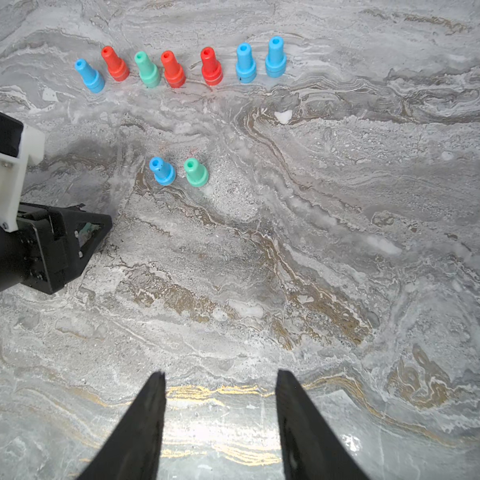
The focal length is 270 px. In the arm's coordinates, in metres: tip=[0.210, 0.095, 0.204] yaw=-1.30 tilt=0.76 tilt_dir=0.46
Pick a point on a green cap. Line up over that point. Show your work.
Green cap: pixel (196, 171)
Spot straight below the gripper: (257, 342)
Offset right in the image ≈ -0.063 m
Offset up in the image ≈ 0.170 m
Image right, in the arm's axes = (cos(yaw), sin(yaw)) = (cos(-1.30), sin(-1.30)) = (0.267, -0.964)
Image up, in the arm's axes = (-sin(yaw), cos(yaw)) = (0.964, 0.267)
Move = offset right * image right + offset up * image up = -0.063 * (0.267, -0.964) + 0.170 * (0.964, 0.267) = (0.147, 0.106) m
Goal = tip + move = (0.210, 0.095) + (0.147, 0.106) = (0.357, 0.201) m
Distance to move = sqrt(0.147^2 + 0.106^2) = 0.181 m
Lined up already (within 0.02 m)? 0.181 >= 0.02, so no
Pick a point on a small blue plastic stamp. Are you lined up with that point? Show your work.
Small blue plastic stamp: pixel (164, 171)
Spot straight below the gripper: (257, 342)
Offset right in the image ≈ -0.103 m
Offset up in the image ≈ 0.176 m
Image right, in the arm's axes = (cos(yaw), sin(yaw)) = (cos(-1.30), sin(-1.30)) = (0.267, -0.964)
Image up, in the arm's axes = (-sin(yaw), cos(yaw)) = (0.964, 0.267)
Move = offset right * image right + offset up * image up = -0.103 * (0.267, -0.964) + 0.176 * (0.964, 0.267) = (0.142, 0.146) m
Goal = tip + move = (0.210, 0.095) + (0.142, 0.146) = (0.352, 0.241) m
Distance to move = sqrt(0.142^2 + 0.146^2) = 0.204 m
Lined up (within 0.02 m)? 0.204 >= 0.02, so no
